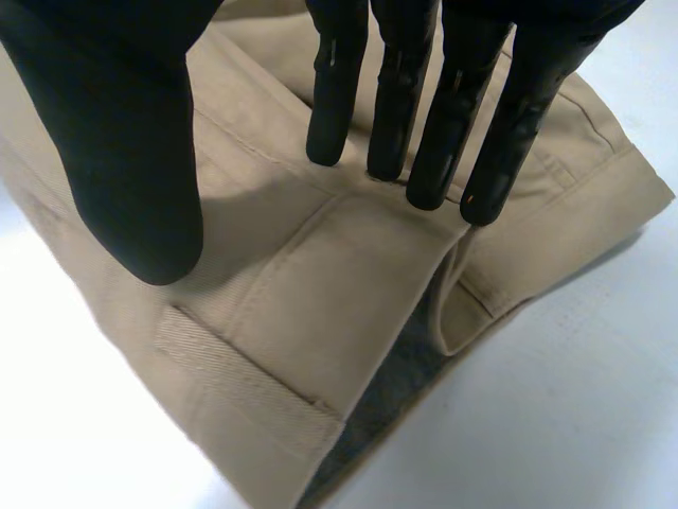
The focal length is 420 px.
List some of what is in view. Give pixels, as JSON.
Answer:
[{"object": "shorts", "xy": [318, 287]}]

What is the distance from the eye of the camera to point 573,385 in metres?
0.196

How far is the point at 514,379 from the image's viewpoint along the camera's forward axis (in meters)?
0.196

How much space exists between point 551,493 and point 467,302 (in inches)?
3.44

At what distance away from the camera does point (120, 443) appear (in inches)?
6.84

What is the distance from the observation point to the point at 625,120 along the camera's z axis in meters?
0.331

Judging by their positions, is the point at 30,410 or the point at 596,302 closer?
the point at 30,410

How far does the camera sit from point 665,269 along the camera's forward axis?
23.9cm

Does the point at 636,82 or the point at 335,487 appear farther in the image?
the point at 636,82

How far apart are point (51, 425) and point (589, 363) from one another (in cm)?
24.7

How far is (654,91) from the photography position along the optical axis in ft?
1.199

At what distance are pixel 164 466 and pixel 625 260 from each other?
0.850 feet

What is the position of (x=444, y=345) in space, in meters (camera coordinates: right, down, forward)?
(0.051, 0.044, 0.195)

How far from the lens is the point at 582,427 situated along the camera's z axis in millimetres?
185

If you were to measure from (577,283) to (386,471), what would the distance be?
0.457ft

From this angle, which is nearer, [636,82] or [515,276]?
[515,276]

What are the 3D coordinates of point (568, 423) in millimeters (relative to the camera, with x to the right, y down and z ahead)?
(105, 78, 186)

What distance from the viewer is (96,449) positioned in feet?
0.561
